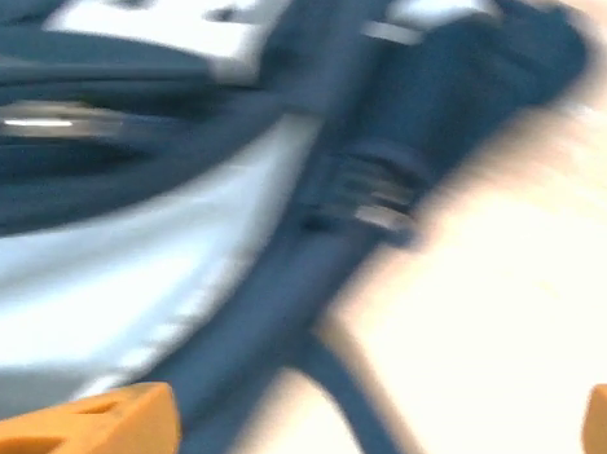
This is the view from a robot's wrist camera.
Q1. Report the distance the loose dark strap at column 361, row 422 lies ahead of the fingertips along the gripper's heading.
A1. The forward offset of the loose dark strap at column 361, row 422 from the gripper's fingertips along the approach axis is 4.5 inches.

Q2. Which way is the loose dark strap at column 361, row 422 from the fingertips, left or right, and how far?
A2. To be in line with the loose dark strap at column 361, row 422, the fingertips should slide 0.4 inches to the left.

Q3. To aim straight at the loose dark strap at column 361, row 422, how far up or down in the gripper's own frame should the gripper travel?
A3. For the arm to point straight at the loose dark strap at column 361, row 422, its up/down shift in the gripper's own frame is 5.2 inches down.

